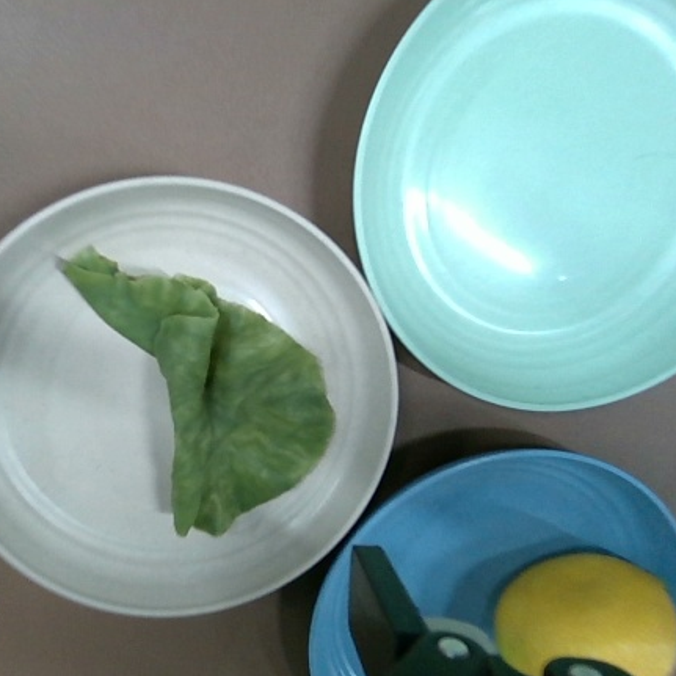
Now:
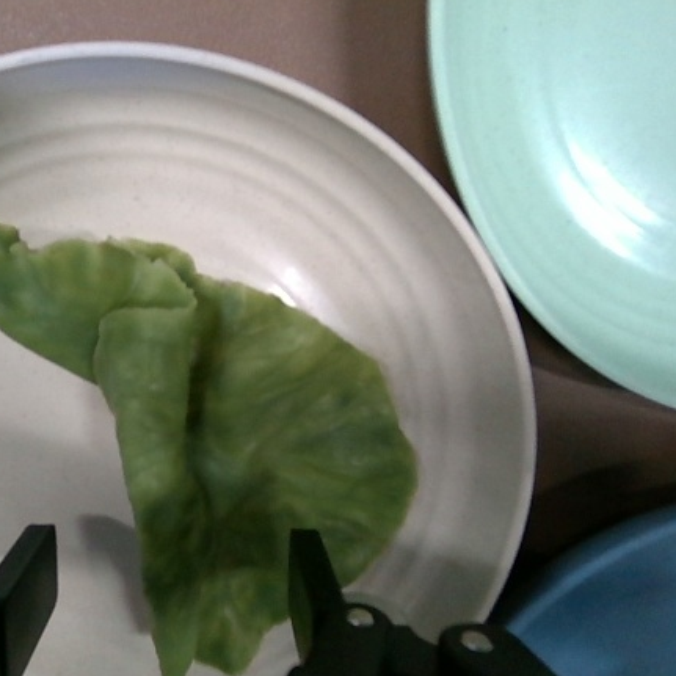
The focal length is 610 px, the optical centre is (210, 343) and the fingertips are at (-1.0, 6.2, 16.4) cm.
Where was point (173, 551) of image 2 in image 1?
[192, 452]
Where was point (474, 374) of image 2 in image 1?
[369, 368]
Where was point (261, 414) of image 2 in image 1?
[247, 380]
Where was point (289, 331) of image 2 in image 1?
[267, 335]
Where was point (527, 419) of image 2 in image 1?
[393, 397]
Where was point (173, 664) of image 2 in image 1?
[182, 521]
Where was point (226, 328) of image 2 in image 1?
[232, 330]
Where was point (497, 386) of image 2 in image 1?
[379, 376]
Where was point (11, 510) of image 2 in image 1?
[94, 425]
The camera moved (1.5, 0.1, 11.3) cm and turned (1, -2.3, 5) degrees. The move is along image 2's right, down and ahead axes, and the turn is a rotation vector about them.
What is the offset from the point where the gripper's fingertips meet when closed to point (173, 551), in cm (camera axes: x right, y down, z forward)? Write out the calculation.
Match in image 1: (192, 452)
Lens distortion: small
Corrected for the turn = (192, 452) rotated by (-1, 2.3, -5) degrees = (227, 463)
Parallax in y = 463 − 551 = -88 px
Pixels from centre = 463 − 343 = 120 px
Depth = (focal length × move down − pixels from centre × move ahead) ÷ parallax = (610 × 0.1 − 120 × 11.3) ÷ (-88) = (61 − 1356) ÷ (-88) = -1295 ÷ (-88) = 14.7 cm
Right of the camera = (x − centre x) × depth ÷ focal length = (173 − 210) × 14.7 ÷ 610 = -0.9 cm
Down from the camera = (y − centre y) × depth ÷ focal length = (551 − 343) × 14.7 ÷ 610 = 5.0 cm
Offset = (right, down, depth) − fingertips = (-0.9, 5.0, 14.7) − (-1.0, 6.2, 16.4) = (0.1, -1.2, -1.7) cm
Between the fingers? maybe
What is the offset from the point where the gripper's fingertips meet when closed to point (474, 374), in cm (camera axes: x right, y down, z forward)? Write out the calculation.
Match in image 1: (369, 368)
Lens distortion: small
Corrected for the turn = (369, 368) rotated by (-1, 2.3, -5) degrees = (398, 364)
Parallax in x = 398 − 474 = -76 px
Pixels from centre = 398 − 210 = 188 px
Depth = (focal length × move right − pixels from centre × move ahead) ÷ parallax = (610 × 1.5 − 188 × 11.3) ÷ (-76) = (915 − 2124.4) ÷ (-76) = -1209.4 ÷ (-76) = 15.9 cm
Right of the camera = (x − centre x) × depth ÷ focal length = (474 − 210) × 15.9 ÷ 610 = 6.9 cm
Down from the camera = (y − centre y) × depth ÷ focal length = (374 − 343) × 15.9 ÷ 610 = 0.8 cm
Offset = (right, down, depth) − fingertips = (6.9, 0.8, 15.9) − (-1.0, 6.2, 16.4) = (7.9, -5.4, -0.5) cm
Between the fingers? no
